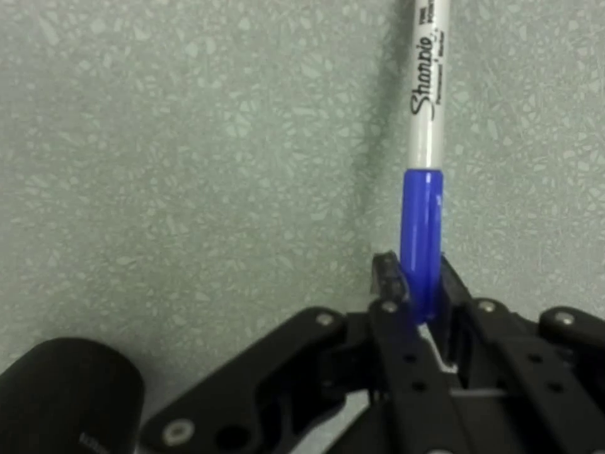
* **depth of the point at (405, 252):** 15.4 cm.
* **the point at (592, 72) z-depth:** 18.1 cm.
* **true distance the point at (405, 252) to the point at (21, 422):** 17.9 cm.
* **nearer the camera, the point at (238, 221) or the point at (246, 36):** The point at (246, 36).
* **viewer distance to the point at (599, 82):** 18.3 cm.
